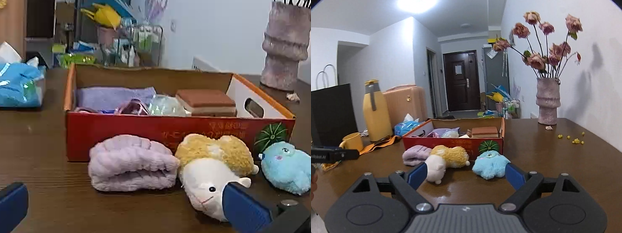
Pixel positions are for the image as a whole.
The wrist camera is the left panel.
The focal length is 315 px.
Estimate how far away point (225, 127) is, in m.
0.40
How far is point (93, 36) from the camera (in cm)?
318.8
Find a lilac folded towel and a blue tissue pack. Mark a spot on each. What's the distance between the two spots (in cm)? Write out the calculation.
Lilac folded towel: pixel (132, 168), depth ≈ 33.2 cm
Blue tissue pack: pixel (6, 84), depth ≈ 50.3 cm
Gap in the image plane ≈ 23.4 cm
Depth gap = 50.3 - 33.2 = 17.1 cm
Total distance = √(gap in the image plane² + depth gap²) = √(23.4² + 17.1²) = 29.0 cm
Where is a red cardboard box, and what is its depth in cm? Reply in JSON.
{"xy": [107, 125], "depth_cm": 37.2}
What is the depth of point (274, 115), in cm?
47.0
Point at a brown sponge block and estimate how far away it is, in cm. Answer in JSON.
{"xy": [205, 101], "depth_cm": 55.4}
